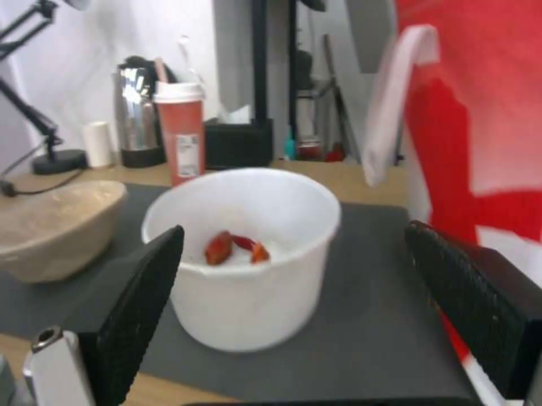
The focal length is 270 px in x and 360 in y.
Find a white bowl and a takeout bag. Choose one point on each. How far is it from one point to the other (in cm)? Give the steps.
White bowl: pixel (248, 293), depth ≈ 24.3 cm
Takeout bag: pixel (480, 141), depth ≈ 20.3 cm
Difference in the image plane ≈ 20.2 cm
Depth difference = 24.3 - 20.3 = 4.0 cm
Total distance = sqrt(difference in the image plane^2 + depth difference^2) = sqrt(20.2^2 + 4.0^2) = 20.6 cm
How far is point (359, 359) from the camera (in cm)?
27.1
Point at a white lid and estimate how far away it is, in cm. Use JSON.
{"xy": [179, 93], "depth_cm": 45.8}
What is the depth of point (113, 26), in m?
0.881
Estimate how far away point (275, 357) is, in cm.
27.7
